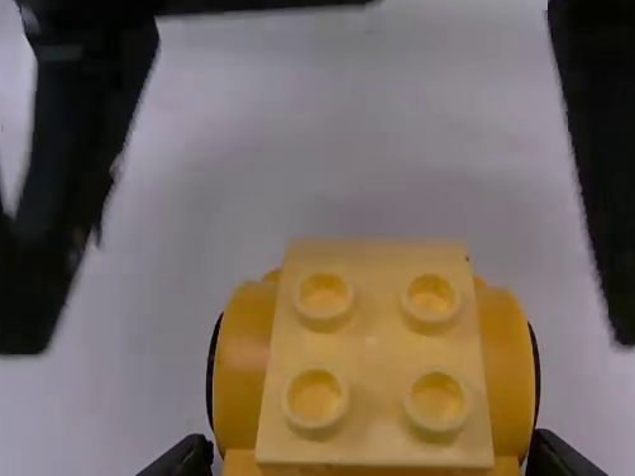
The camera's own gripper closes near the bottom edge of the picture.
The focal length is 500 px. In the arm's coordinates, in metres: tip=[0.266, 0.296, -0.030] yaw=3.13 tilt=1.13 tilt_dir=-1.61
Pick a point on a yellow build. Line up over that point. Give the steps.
Yellow build: pixel (373, 351)
Where the gripper would land: (370, 461)
Offset right in the image ≈ 0.000 m
Offset up in the image ≈ 0.009 m
Image right, in the arm's axes = (cos(yaw), sin(yaw)) = (cos(3.13), sin(3.13)) = (-1.000, 0.012)
Image up, in the arm's axes = (-sin(yaw), cos(yaw)) = (-0.012, -1.000)
Move = offset right × image right + offset up × image up = 0.000 × (-1.000, 0.012) + 0.009 × (-0.012, -1.000) = (0.000, -0.009) m
New position = tip + move = (0.266, 0.296) + (0.000, -0.009) = (0.266, 0.287) m
Distance to move = √(0.000² + (-0.009)²) = 0.009 m
Lined up to begin with (within 0.02 m)? 0.009 < 0.02, so yes
